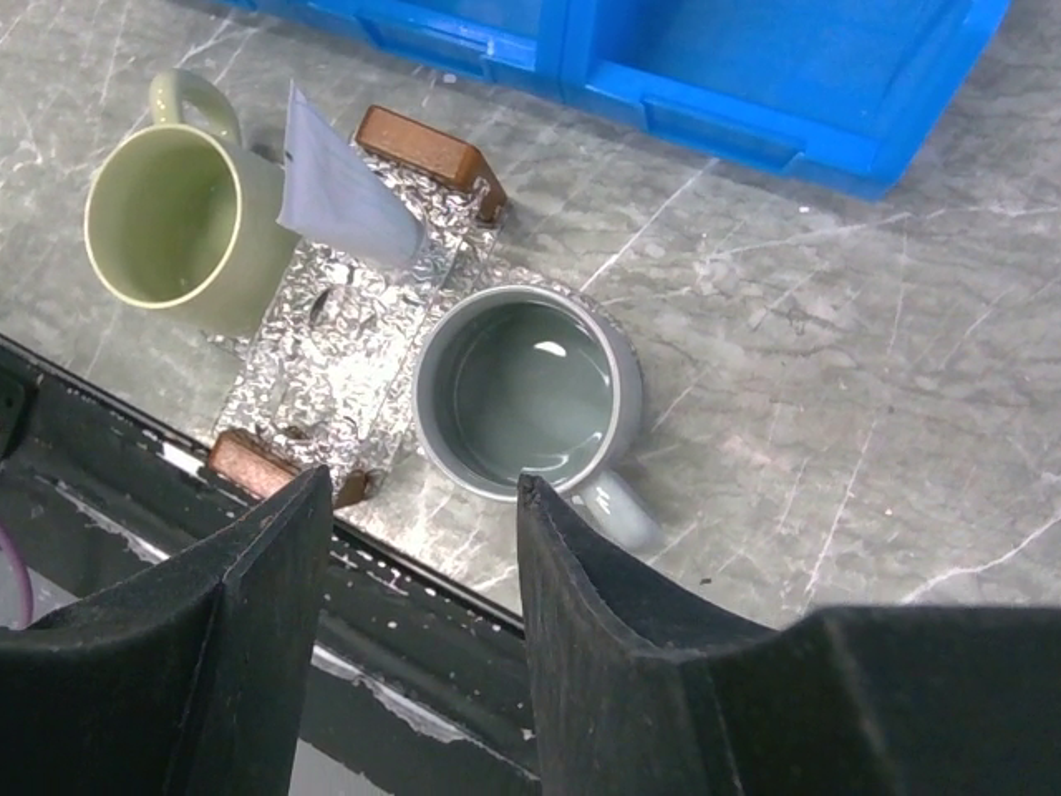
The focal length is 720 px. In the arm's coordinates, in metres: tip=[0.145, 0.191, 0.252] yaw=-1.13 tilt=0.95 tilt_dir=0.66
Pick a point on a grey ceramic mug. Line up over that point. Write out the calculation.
Grey ceramic mug: pixel (529, 380)
Spot straight below the gripper: (573, 451)
Gap right in the picture ≈ -0.021 m
Gap up in the picture ≈ 0.037 m
Picture right, in the arm's axes = (cos(yaw), sin(yaw)) = (cos(-1.13), sin(-1.13)) = (0.427, -0.904)
Picture up, in the arm's axes = (-sin(yaw), cos(yaw)) = (0.904, 0.427)
Move = gap right × picture right + gap up × picture up = -0.021 × (0.427, -0.904) + 0.037 × (0.904, 0.427) = (0.024, 0.035) m
New position = tip + move = (0.145, 0.191) + (0.024, 0.035) = (0.169, 0.226) m
Length of the move = √(0.024² + 0.035²) = 0.042 m
Lined up before the move (within 0.02 m)? 0.042 ≥ 0.02, so no
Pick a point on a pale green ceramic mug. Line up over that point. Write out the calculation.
Pale green ceramic mug: pixel (188, 241)
Spot straight below the gripper: (573, 451)
Gap right in the picture ≈ -0.223 m
Gap up in the picture ≈ 0.124 m
Picture right, in the arm's axes = (cos(yaw), sin(yaw)) = (cos(-1.13), sin(-1.13)) = (0.427, -0.904)
Picture up, in the arm's axes = (-sin(yaw), cos(yaw)) = (0.904, 0.427)
Move = gap right × picture right + gap up × picture up = -0.223 × (0.427, -0.904) + 0.124 × (0.904, 0.427) = (0.017, 0.255) m
New position = tip + move = (0.145, 0.191) + (0.017, 0.255) = (0.162, 0.446) m
Length of the move = √(0.017² + 0.255²) = 0.256 m
Lined up before the move (within 0.02 m)? 0.256 ≥ 0.02, so no
